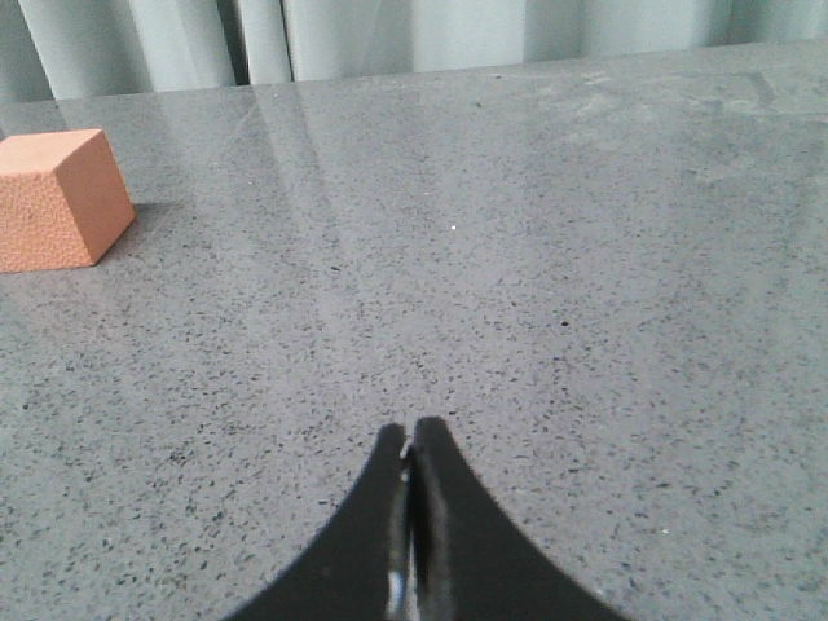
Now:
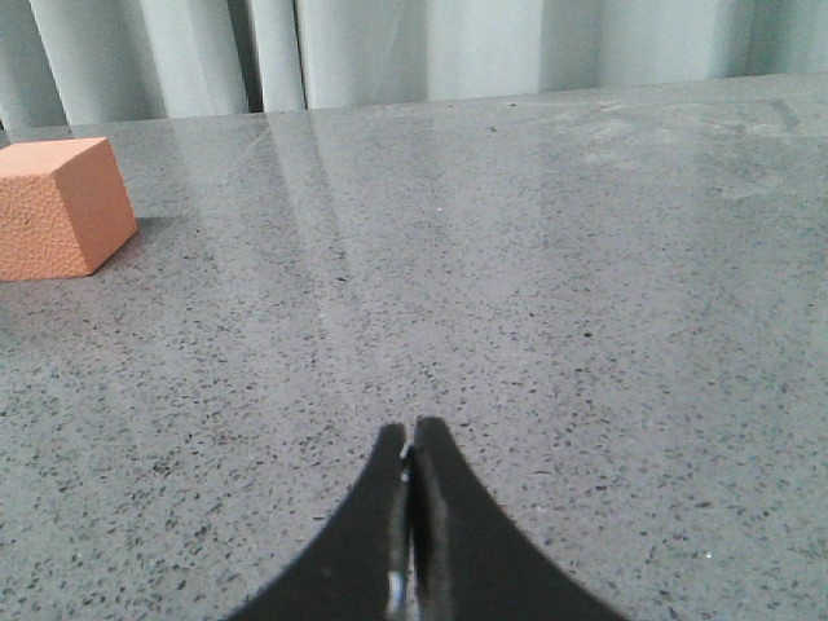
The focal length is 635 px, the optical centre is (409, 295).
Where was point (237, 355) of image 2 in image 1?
[240, 346]
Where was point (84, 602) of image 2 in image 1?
[118, 582]
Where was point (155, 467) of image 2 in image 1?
[172, 457]
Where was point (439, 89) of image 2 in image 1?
[424, 59]
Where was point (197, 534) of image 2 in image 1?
[214, 519]
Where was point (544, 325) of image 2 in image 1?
[525, 314]
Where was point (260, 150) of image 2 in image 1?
[250, 128]
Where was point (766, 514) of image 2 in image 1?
[717, 493]
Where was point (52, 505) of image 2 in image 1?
[80, 493]
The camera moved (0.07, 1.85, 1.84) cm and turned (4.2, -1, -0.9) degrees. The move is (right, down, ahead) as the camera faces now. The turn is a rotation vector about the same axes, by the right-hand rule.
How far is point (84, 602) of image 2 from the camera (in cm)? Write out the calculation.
In image 1: (118, 582)
Lens distortion: small
Without the rotation = (118, 582) rotated by (-4.2, 1, 0.9) degrees = (116, 633)
Parallax in x = 116 − 84 = 32 px
Pixels from centre = 116 − 409 = -293 px
Depth = (focal length × move right − pixels from centre × move ahead) ÷ parallax = (635 × 0.07 − (-293) × 1.84) ÷ 32 = (44.45 − (-539.12)) ÷ 32 = 583.57 ÷ 32 = 18.2 cm
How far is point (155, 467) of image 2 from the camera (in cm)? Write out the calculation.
In image 1: (172, 457)
Lens distortion: small
Without the rotation = (172, 457) rotated by (-4.2, 1, 0.9) degrees = (177, 503)
Parallax in y = 503 − 467 = 36 px
Pixels from centre = 503 − 295 = 208 px
Depth = (focal length × move down − pixels from centre × move ahead) ÷ parallax = (635 × 1.85 − 208 × 1.84) ÷ 36 = (1174.75 − 382.72) ÷ 36 = 792.03 ÷ 36 = 22.0 cm
